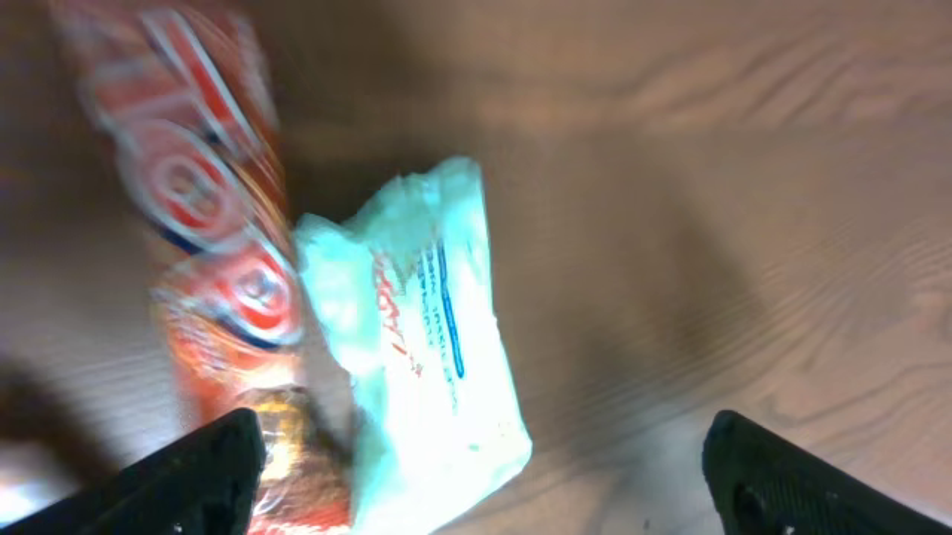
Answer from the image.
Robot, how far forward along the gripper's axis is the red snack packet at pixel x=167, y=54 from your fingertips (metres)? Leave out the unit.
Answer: 0.064
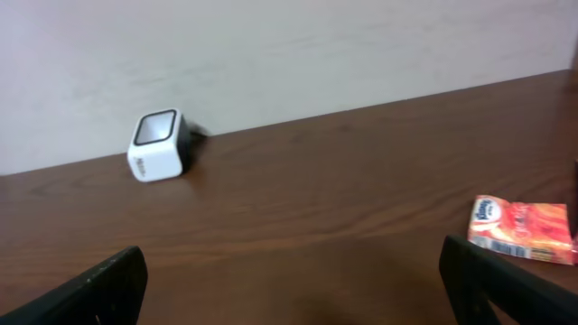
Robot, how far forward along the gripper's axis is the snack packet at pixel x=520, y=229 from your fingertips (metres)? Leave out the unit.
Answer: 0.136
